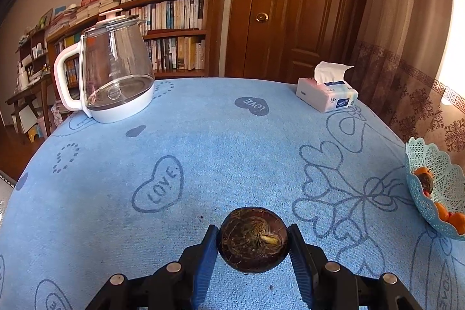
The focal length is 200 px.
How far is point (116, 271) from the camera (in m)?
0.132
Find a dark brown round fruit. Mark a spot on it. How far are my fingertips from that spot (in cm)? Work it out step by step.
Where the fingertips would meet: at (252, 230), depth ≈ 13.1 cm
Dark brown round fruit: at (253, 243), depth ≈ 10.3 cm
Ahead = object depth − fingertip depth = 10.3 − 13.1 = -2.8 cm
Right of the fingertips ≈ 0.1 cm
Down from the fingertips ≈ 0.0 cm
Distance = √(ahead² + right² + down²) = √((-2.8)² + 0.1² + 0.0²) = 2.8 cm
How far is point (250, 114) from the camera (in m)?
0.330
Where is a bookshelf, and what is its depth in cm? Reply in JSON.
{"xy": [178, 37], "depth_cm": 89.0}
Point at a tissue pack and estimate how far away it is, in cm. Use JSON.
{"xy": [326, 92], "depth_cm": 35.3}
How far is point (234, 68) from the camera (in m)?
1.188
